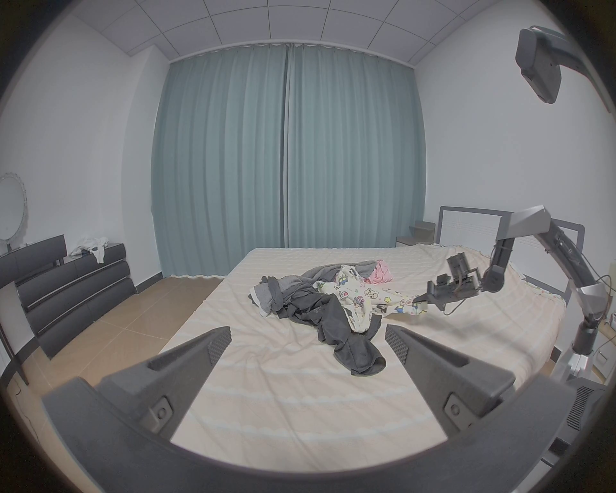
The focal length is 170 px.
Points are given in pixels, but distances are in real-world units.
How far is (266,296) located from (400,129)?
225.4 cm

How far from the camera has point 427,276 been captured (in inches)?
33.29

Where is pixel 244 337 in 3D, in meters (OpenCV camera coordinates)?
(-0.185, 0.272, 0.437)

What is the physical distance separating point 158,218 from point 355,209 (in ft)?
7.41

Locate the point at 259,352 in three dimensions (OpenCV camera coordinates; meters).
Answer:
(-0.125, 0.282, 0.384)

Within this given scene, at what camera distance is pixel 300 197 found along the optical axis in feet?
5.41

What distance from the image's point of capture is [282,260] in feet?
3.81

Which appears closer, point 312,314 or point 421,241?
point 312,314

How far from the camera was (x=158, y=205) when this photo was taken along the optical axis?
1488 millimetres

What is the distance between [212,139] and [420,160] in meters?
2.42

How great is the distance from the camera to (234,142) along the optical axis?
144.5 centimetres

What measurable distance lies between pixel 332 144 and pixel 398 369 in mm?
1836

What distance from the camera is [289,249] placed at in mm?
1470

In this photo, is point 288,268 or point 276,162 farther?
point 276,162

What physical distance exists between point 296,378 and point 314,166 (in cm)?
169.3

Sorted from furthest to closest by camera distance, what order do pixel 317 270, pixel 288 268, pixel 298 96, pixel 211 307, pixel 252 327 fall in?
pixel 298 96, pixel 288 268, pixel 317 270, pixel 211 307, pixel 252 327

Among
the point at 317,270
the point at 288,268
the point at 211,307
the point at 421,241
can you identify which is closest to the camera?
the point at 211,307

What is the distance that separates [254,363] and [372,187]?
184.1 cm

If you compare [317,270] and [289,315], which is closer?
[289,315]

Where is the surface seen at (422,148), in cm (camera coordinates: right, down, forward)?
(143.8, -122.2, 162.7)

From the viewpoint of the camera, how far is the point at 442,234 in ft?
5.00

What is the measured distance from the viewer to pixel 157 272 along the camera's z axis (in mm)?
1587

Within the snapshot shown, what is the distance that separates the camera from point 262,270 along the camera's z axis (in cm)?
98.2
